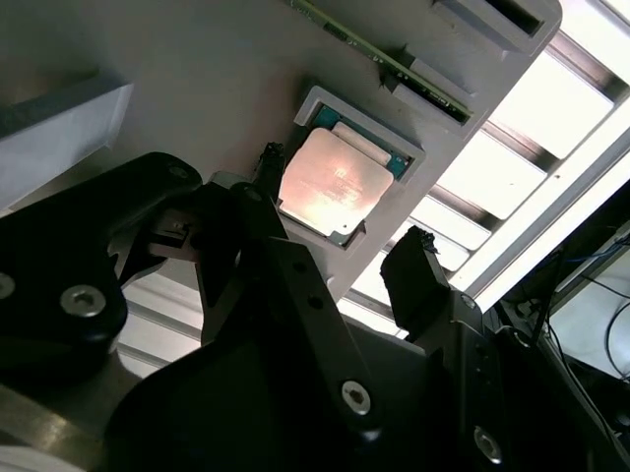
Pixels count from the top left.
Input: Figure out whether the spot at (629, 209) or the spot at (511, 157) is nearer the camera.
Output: spot at (511, 157)
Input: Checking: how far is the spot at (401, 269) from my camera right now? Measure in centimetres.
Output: 14.2
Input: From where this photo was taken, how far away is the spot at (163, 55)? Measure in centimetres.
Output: 16.1
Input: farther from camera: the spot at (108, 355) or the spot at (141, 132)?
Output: spot at (141, 132)
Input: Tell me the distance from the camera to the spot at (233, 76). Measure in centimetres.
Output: 16.5
